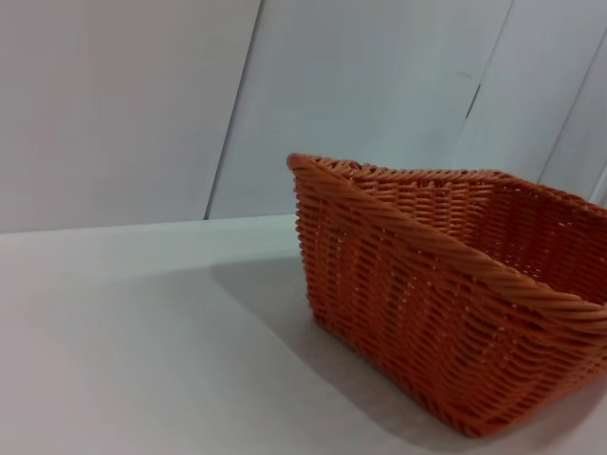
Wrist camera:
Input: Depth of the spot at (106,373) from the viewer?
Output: ~25.9 cm.
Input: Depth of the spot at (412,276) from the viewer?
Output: ~27.9 cm.
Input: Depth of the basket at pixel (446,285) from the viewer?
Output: ~26.3 cm.
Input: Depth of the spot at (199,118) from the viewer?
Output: ~41.7 cm.
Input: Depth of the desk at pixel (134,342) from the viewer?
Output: ~28.7 cm.
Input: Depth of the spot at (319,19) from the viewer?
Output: ~44.7 cm.
